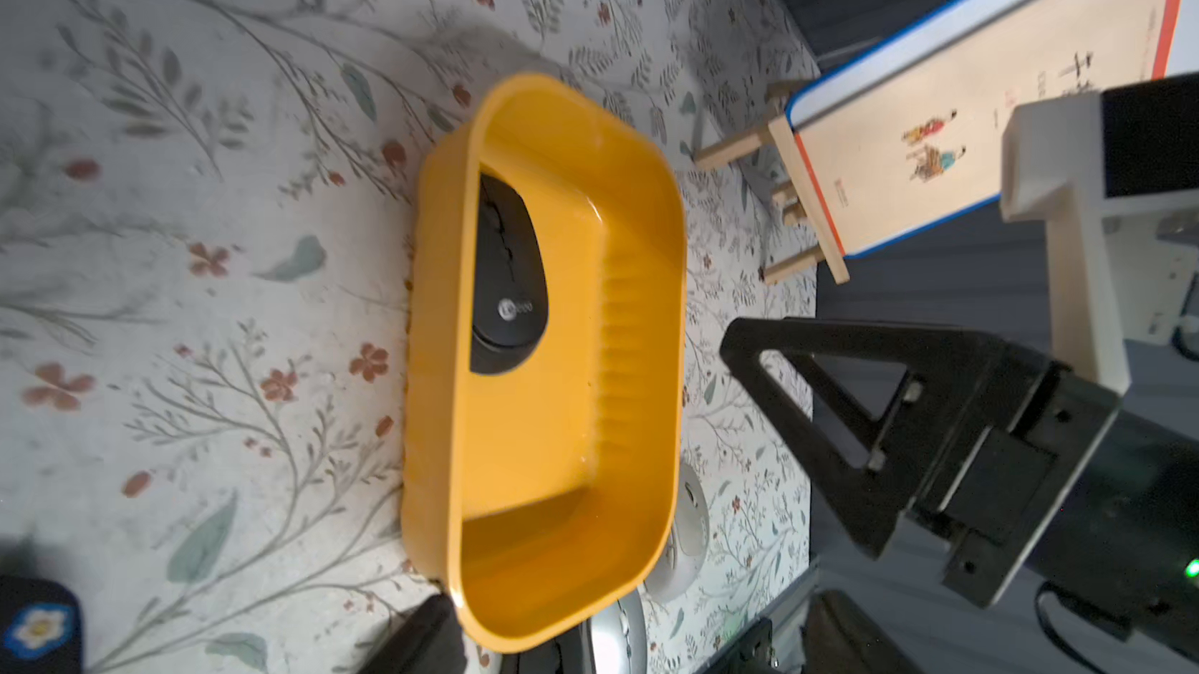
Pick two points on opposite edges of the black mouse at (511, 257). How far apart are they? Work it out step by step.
Actual span: about 9.0 cm
Edges: (507, 370), (515, 190)
Apparent span = sqrt((515 - 507)^2 + (370 - 190)^2) = 180 px
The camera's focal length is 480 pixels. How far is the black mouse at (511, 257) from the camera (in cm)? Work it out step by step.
Depth = focal length * actual span / apparent span = 480 * 9.0 / 180 = 24.0 cm
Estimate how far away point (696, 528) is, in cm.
38.4
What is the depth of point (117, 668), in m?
0.159
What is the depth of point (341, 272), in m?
0.211
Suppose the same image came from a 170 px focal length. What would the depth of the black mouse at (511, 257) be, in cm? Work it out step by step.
Depth = focal length * actual span / apparent span = 170 * 9.0 / 180 = 8.5 cm
